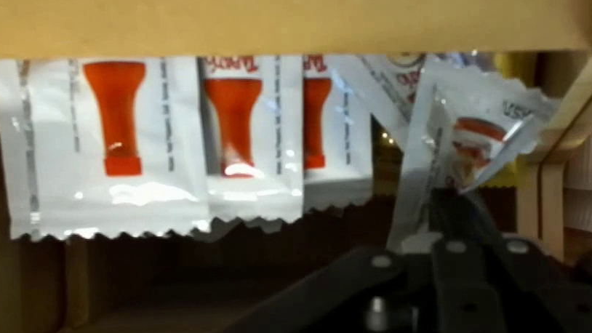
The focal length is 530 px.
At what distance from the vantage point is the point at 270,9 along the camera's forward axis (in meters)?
0.125

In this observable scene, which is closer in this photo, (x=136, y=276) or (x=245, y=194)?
(x=245, y=194)

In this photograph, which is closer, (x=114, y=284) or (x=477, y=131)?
(x=477, y=131)

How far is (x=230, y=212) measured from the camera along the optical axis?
5.65 inches

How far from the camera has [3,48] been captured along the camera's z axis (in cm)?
13.0

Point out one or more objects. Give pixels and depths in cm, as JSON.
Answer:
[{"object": "tomato sauce pack", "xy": [460, 138], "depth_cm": 14.0}, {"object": "others", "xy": [118, 145], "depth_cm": 13.5}]

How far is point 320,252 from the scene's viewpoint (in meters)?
0.270

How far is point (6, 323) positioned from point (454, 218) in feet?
0.424

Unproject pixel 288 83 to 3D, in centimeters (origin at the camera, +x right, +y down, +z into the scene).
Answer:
(-0.2, -2.1, 13.8)

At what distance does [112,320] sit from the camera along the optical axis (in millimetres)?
194

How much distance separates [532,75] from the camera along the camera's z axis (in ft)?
0.491

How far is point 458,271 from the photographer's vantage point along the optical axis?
11.0 cm

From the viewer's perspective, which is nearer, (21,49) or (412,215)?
(21,49)

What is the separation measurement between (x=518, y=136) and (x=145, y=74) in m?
0.096

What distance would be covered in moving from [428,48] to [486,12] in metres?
0.016

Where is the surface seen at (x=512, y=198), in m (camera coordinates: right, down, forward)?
(0.077, 0.012, 0.183)

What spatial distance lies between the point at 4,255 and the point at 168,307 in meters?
0.064

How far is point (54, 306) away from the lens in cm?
18.5
